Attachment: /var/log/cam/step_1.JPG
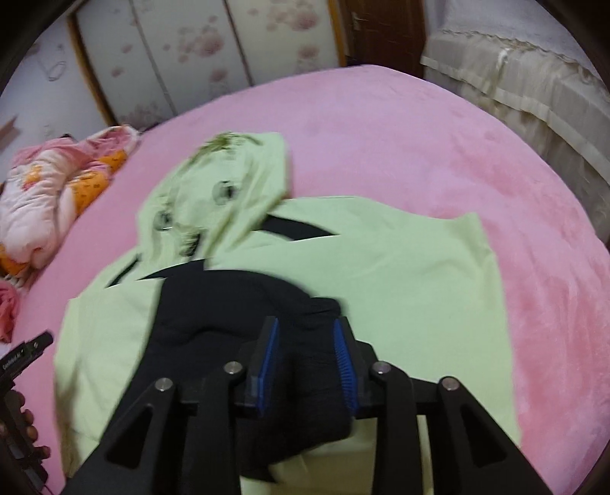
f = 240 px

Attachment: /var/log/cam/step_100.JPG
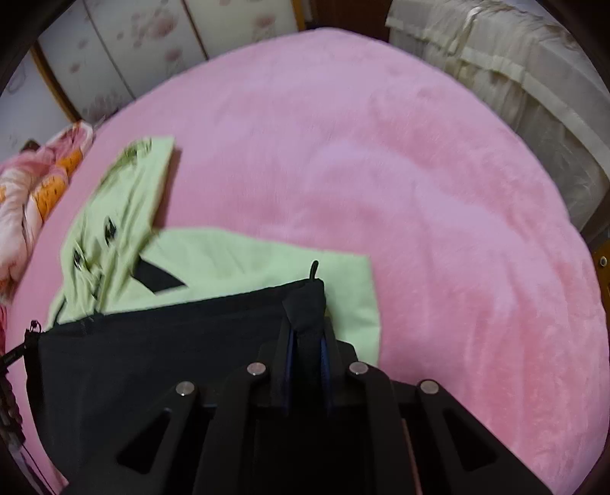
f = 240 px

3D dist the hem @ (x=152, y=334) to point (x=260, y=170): 193 millimetres.
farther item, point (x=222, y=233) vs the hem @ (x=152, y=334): Point (x=222, y=233).
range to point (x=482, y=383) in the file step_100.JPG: 106 millimetres.
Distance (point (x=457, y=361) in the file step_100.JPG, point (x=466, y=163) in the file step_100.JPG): 197 millimetres.
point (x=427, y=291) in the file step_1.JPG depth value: 169 millimetres.
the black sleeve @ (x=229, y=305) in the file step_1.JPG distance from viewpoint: 181 millimetres.
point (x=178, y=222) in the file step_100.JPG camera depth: 225 millimetres.
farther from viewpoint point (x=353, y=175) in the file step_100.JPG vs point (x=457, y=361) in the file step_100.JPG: Point (x=353, y=175) in the file step_100.JPG.
